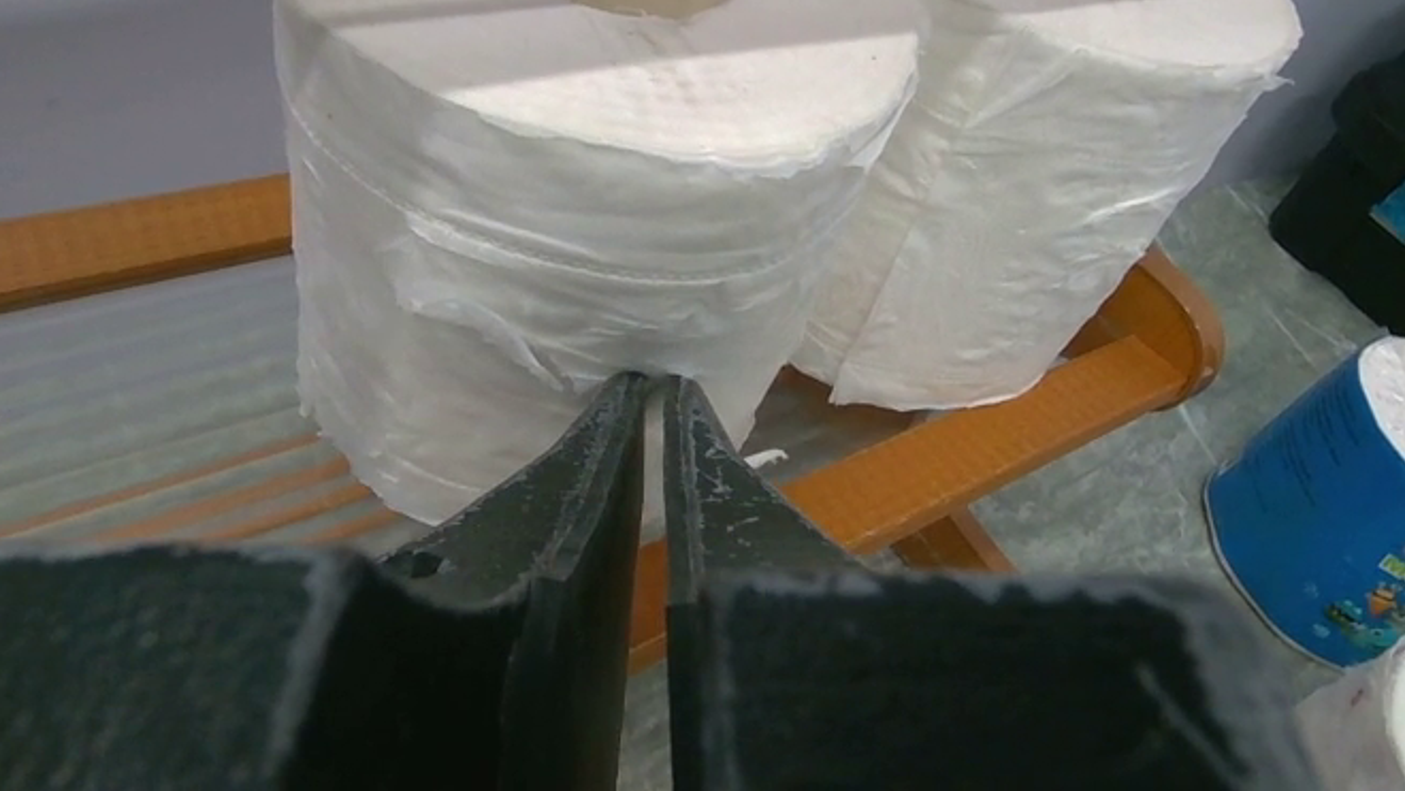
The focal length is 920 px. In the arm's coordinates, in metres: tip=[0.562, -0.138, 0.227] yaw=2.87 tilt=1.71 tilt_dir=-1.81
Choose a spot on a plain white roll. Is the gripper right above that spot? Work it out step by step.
Plain white roll: at (595, 56)
Spot straight below the gripper: (652, 395)
Offset right in the picture ≈ -0.018 m
Offset up in the picture ≈ 0.014 m
Picture right, in the arm's axes = (cos(yaw), sin(yaw)) = (cos(2.87), sin(2.87)) = (-0.963, 0.268)
Picture up, in the arm's axes = (-sin(yaw), cos(yaw)) = (-0.268, -0.963)
Move = offset right × picture right + offset up × picture up = -0.018 × (-0.963, 0.268) + 0.014 × (-0.268, -0.963) = (0.014, -0.018) m
Goal = tip + move = (0.562, -0.138) + (0.014, -0.018) = (0.576, -0.156) m
Length of the move = √(0.014² + (-0.018)²) = 0.023 m
Lined up (within 0.02 m)? 0.023 ≥ 0.02, so no
